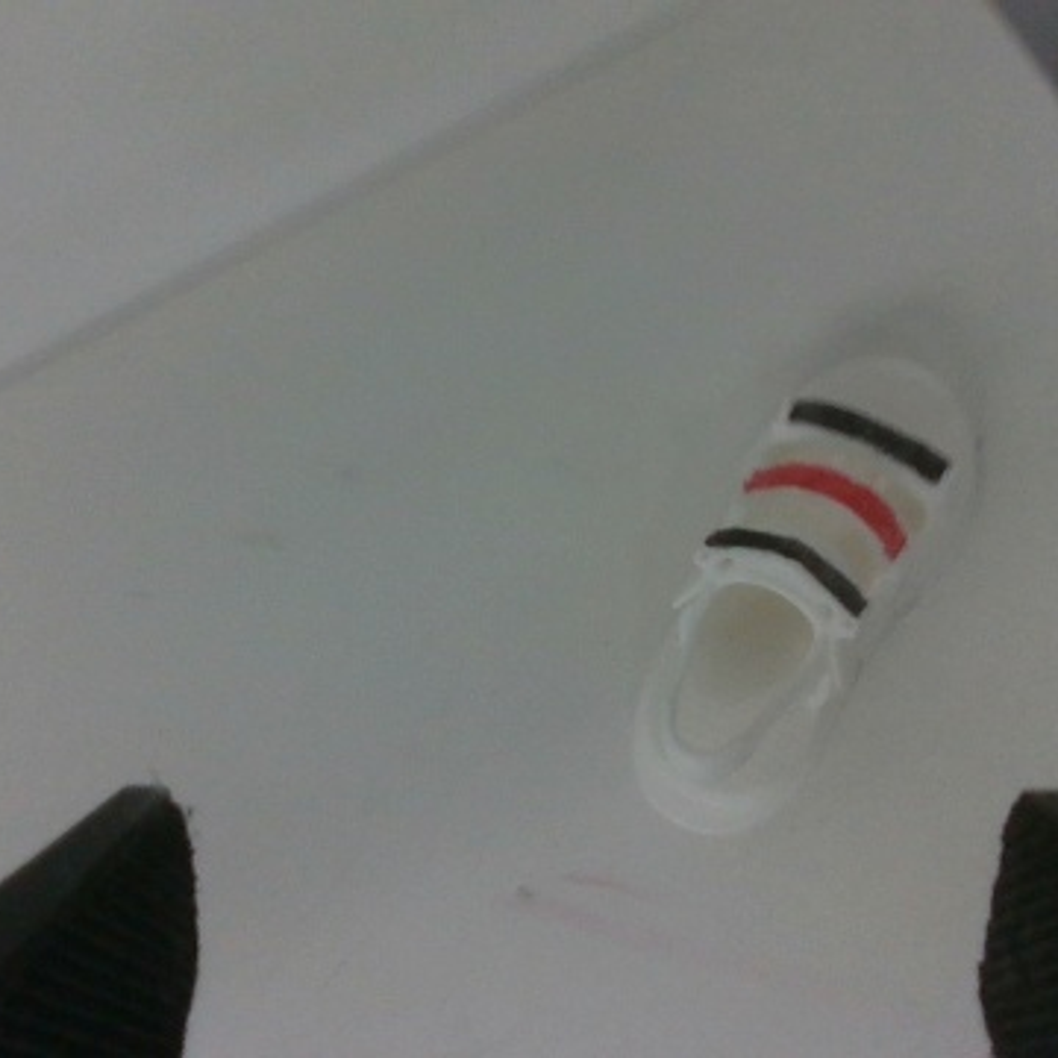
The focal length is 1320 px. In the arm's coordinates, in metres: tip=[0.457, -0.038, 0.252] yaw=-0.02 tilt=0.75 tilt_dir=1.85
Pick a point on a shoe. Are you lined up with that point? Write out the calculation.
Shoe: at (809, 615)
Spot straight below the gripper: (800, 985)
Error right in the image: about 0.012 m
Error up in the image: about 0.080 m
Image right, in the arm's axes = (cos(yaw), sin(yaw)) = (cos(-0.02), sin(-0.02)) = (1.000, -0.020)
Image up, in the arm's axes = (-sin(yaw), cos(yaw)) = (0.020, 1.000)
Move = error right * image right + error up * image up = 0.012 * (1.000, -0.020) + 0.080 * (0.020, 1.000) = (0.014, 0.080) m
Goal = tip + move = (0.457, -0.038) + (0.014, 0.080) = (0.471, 0.042) m
Length of the move = sqrt(0.014^2 + 0.080^2) = 0.081 m
Lined up (within 0.02 m)? 0.081 >= 0.02, so no
